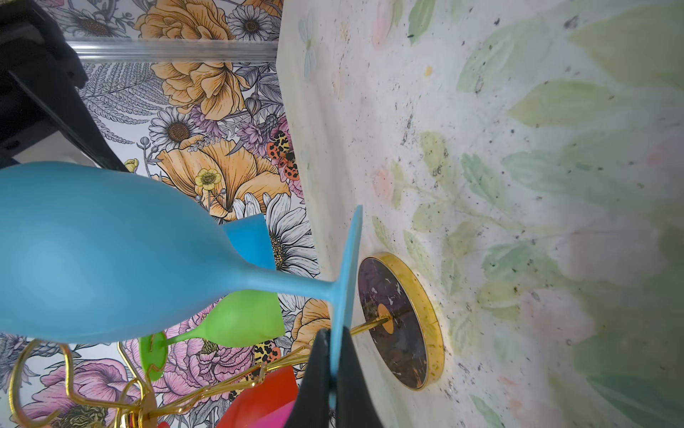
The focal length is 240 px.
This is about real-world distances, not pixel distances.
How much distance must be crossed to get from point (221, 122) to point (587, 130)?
76.4cm

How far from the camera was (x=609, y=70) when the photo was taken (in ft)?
0.362

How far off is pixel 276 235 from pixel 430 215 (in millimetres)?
545

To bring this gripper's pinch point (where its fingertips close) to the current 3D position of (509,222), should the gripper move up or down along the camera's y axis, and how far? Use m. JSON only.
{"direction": "up", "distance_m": 0.041}

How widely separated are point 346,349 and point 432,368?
0.742ft

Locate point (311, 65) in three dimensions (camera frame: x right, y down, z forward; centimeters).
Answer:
(-4.2, -24.8, 45.5)

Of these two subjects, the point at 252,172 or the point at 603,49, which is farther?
the point at 252,172

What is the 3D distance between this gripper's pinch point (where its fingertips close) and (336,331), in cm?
1.4

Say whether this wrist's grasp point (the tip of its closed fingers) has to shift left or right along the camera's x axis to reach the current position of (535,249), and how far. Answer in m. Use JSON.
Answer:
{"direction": "right", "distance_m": 0.129}

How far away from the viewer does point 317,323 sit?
0.709 m

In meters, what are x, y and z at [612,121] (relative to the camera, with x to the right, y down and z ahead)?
(0.130, -0.037, 0.112)

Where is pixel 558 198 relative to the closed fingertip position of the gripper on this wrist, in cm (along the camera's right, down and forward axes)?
(12.9, -5.5, 4.3)

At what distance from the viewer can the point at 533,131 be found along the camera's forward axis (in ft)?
0.467

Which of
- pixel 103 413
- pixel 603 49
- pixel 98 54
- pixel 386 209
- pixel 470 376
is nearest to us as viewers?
pixel 603 49

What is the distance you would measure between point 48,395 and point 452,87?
0.907m

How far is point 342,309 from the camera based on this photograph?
0.086 metres

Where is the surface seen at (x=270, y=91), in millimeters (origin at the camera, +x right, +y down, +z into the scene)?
(-201, -339, 766)

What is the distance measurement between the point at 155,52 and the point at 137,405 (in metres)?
0.775

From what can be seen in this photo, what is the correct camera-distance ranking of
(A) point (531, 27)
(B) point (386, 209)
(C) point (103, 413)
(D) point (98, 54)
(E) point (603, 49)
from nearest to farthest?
(E) point (603, 49) → (A) point (531, 27) → (B) point (386, 209) → (C) point (103, 413) → (D) point (98, 54)

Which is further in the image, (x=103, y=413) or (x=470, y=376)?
(x=103, y=413)

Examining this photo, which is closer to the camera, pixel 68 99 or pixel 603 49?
pixel 603 49

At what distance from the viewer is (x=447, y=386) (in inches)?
10.10

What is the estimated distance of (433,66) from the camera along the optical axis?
0.652 feet

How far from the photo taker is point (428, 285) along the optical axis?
25.5 cm

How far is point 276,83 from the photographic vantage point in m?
0.779

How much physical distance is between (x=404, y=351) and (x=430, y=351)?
0.049 meters

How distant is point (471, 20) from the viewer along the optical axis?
164 mm
